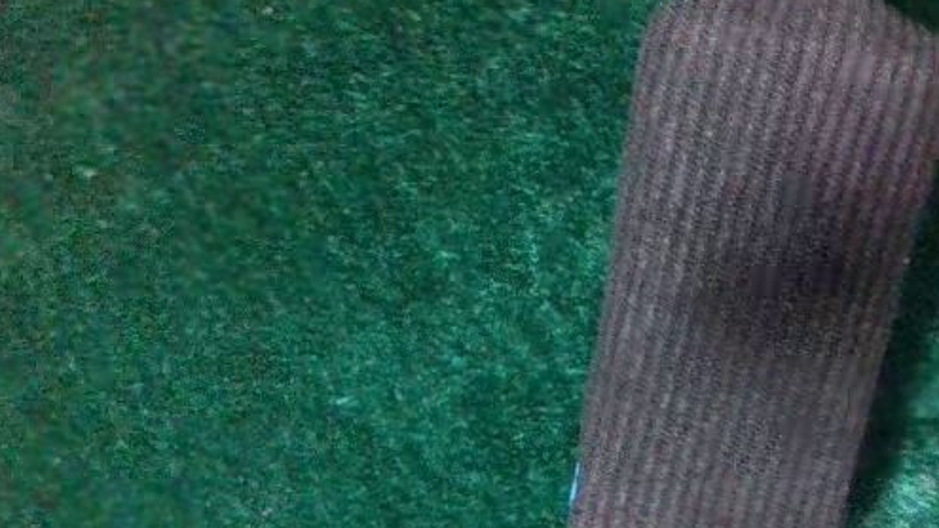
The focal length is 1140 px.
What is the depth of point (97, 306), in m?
0.26
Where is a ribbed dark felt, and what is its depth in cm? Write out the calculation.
Pixel: (795, 103)
Edge pixels: (612, 249), (894, 300)
Span in pixels = sqrt((894 - 612)^2 + (300 - 249)^2) = 287 px
True span ≈ 5.3 cm
Distance = focal length * true span / span in pixels = 1140 * 5.3 / 287 = 21.1 cm
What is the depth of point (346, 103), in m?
0.23
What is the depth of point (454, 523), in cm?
26.2
